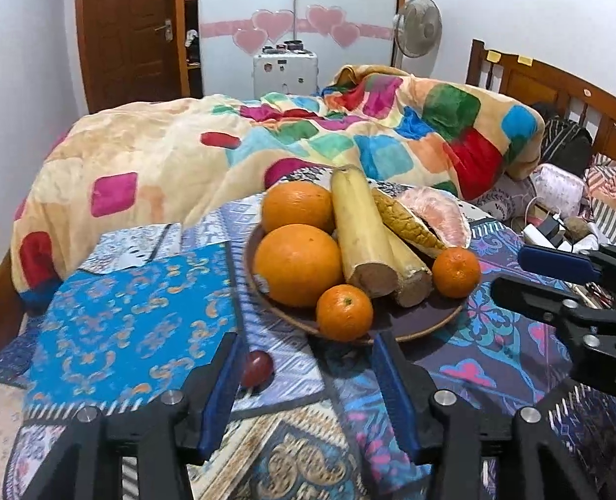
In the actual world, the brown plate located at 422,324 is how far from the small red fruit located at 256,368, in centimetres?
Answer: 11.2 centimetres.
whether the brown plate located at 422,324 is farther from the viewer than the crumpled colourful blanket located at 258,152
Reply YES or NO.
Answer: NO.
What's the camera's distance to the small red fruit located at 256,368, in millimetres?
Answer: 171 millimetres.
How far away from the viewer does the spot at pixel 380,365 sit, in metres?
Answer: 0.103 metres.
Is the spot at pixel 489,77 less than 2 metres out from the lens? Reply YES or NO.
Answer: YES.
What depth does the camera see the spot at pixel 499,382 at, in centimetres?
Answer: 16.4 centimetres.
